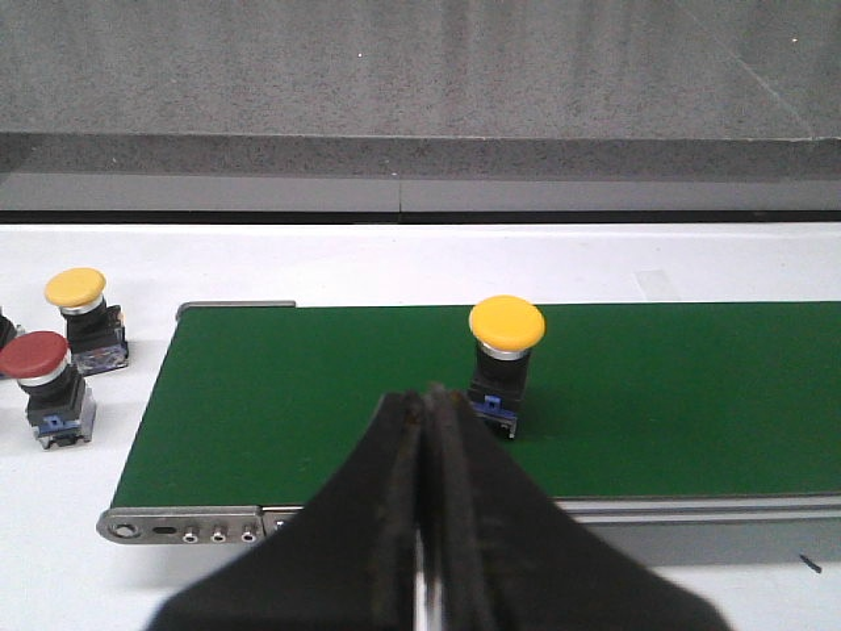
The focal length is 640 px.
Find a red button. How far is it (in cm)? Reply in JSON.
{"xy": [36, 354], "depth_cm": 39.1}
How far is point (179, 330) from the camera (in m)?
0.419
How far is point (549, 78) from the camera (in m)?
0.679
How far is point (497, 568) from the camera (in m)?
0.063
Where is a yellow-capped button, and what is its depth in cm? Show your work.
Location: (506, 322)
Endpoints: (469, 323), (544, 323)
Size in pixels = 544 − 469 = 75 px
Real size ≈ 3.9 cm
Distance = focal length × real size ÷ size in pixels = 640 × 3.9 ÷ 75 = 33.3 cm
